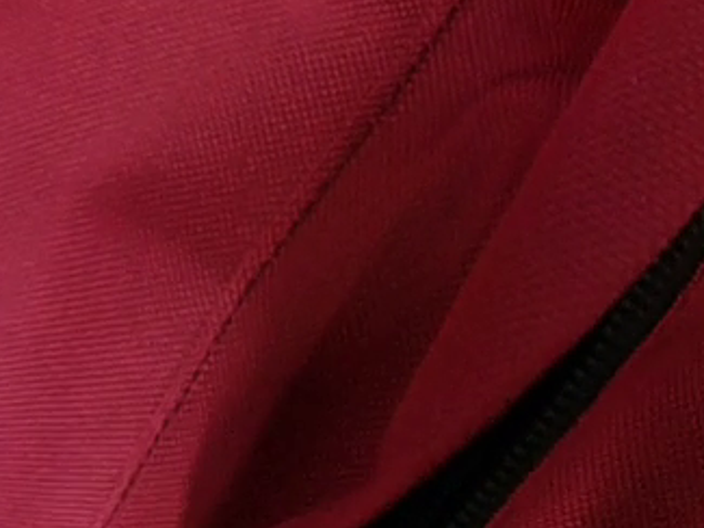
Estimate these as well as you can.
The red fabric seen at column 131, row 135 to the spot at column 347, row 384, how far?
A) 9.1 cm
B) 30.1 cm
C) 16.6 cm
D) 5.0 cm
D
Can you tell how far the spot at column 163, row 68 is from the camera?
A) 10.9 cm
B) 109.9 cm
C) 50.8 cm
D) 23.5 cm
A
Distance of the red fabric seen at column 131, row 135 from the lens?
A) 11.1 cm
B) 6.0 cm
A
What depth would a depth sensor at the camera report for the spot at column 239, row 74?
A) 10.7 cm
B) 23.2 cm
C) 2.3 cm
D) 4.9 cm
A
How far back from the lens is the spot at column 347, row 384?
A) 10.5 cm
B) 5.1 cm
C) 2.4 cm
A
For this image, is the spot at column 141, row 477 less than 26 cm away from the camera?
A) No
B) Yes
B
